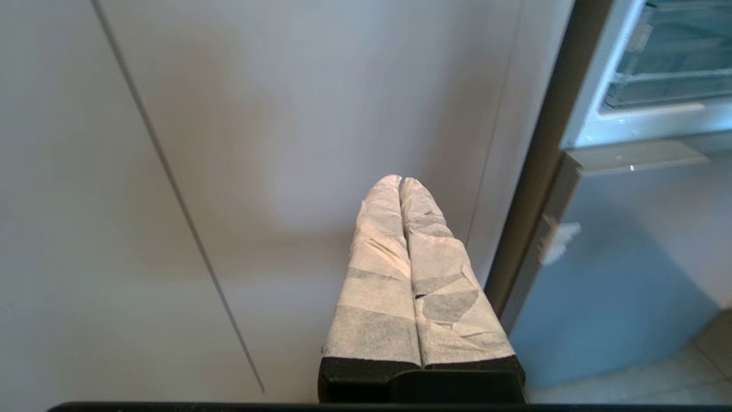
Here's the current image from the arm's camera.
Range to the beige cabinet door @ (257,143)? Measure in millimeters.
It's about 481 millimeters away.

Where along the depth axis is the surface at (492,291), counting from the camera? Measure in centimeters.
Somewhere near 83 centimeters.

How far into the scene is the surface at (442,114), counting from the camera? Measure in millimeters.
The surface at (442,114) sits about 512 millimeters away.

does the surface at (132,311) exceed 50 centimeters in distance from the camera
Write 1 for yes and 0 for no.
1

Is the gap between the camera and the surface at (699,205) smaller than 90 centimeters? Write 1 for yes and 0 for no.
1

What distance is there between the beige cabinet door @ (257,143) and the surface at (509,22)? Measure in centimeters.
Roughly 34 centimeters.

